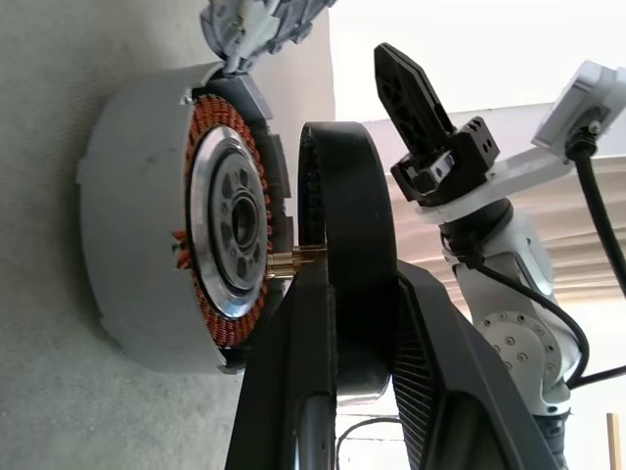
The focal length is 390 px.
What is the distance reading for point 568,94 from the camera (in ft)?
0.614

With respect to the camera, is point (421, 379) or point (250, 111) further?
point (250, 111)

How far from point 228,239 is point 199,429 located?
8.6 centimetres

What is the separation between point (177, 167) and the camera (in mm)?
90

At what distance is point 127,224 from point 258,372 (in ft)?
0.170

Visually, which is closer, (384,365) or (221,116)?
(384,365)

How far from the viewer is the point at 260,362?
0.209ft

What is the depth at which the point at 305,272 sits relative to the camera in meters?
0.079

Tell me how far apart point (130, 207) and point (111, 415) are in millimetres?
60

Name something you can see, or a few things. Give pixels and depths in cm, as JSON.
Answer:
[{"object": "motor housing", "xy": [146, 255], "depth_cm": 9.2}]

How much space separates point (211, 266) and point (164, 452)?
0.238 ft

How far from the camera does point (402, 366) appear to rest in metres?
0.074

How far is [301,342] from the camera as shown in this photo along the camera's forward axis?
2.48 inches

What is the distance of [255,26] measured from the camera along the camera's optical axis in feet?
0.342

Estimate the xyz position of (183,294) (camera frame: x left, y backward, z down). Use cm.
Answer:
(3.1, -9.3, 1.3)

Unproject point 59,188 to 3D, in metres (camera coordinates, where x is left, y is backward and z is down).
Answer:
(0.062, -0.094, -0.013)

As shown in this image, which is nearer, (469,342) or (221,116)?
(469,342)

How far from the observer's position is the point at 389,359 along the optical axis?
83 millimetres
